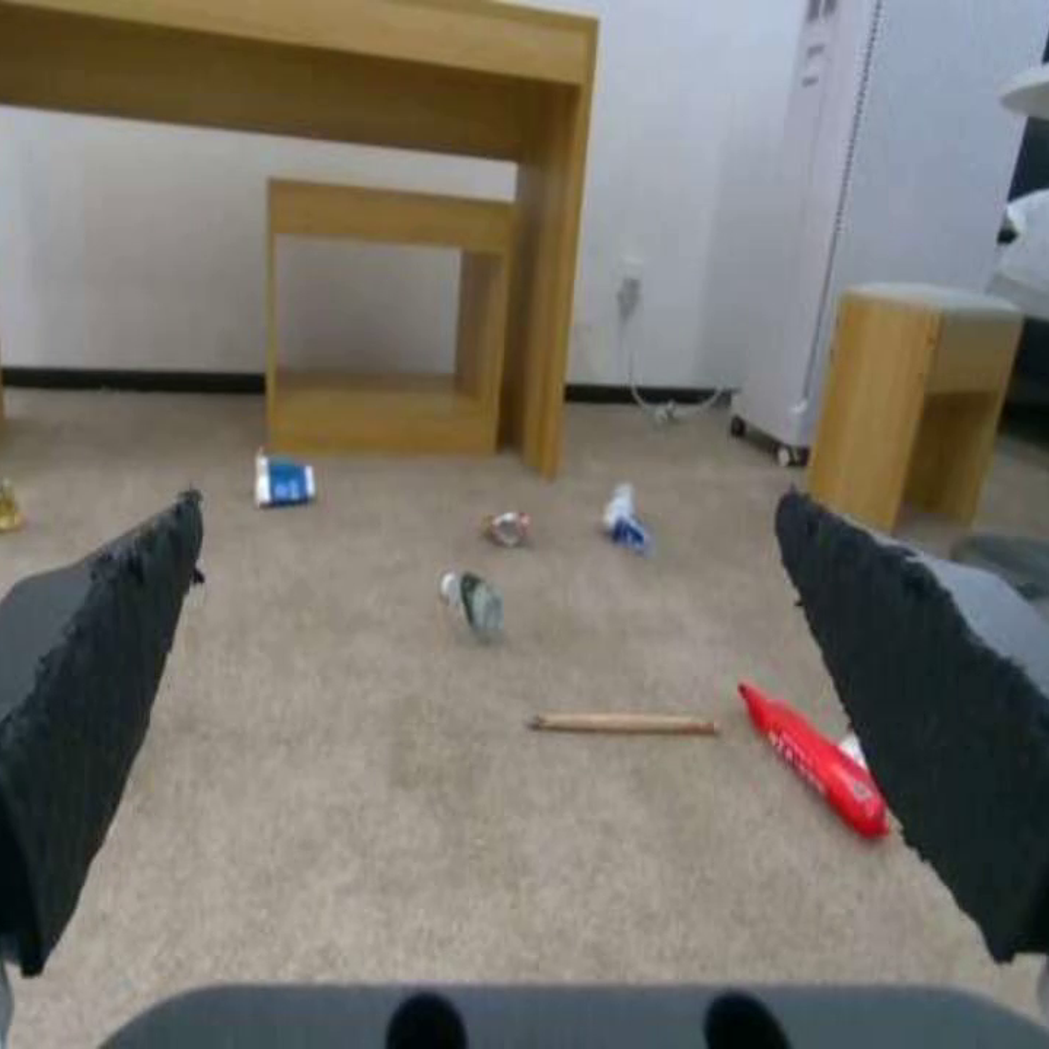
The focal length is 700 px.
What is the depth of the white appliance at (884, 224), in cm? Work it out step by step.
True size ≈ 59.3 cm
Edges: (771, 203), (996, 245)
Apparent size = √((996 - 771)² + (245 - 203)²) = 229 px
Depth = focal length × true size / apparent size = 700 × 59.3 / 229 = 181.3 cm
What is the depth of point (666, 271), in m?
2.315
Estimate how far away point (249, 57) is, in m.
1.584
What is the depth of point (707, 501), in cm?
166.1
